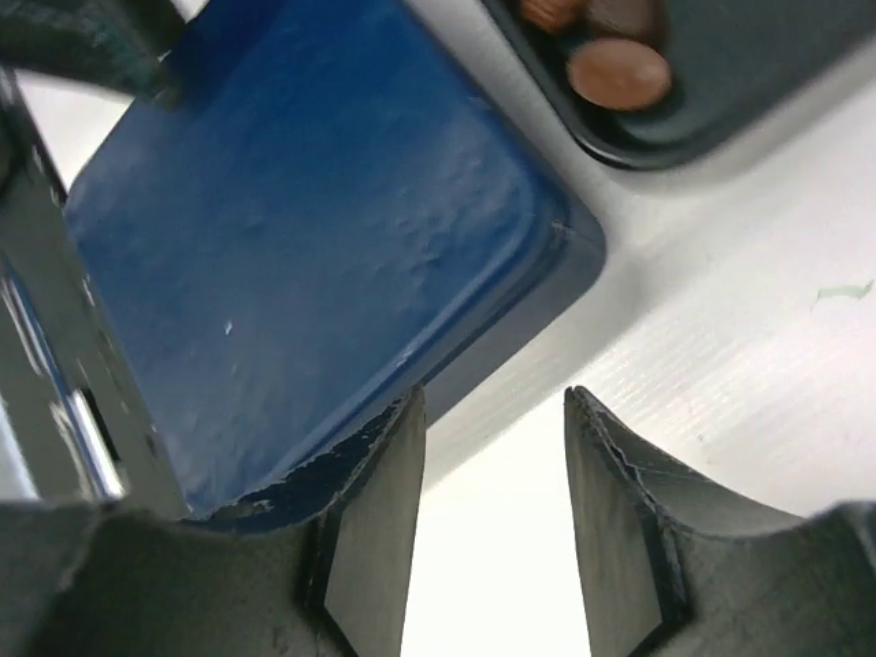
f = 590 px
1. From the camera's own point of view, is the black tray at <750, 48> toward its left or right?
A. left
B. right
B
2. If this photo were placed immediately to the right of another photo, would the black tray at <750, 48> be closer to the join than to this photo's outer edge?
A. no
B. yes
A
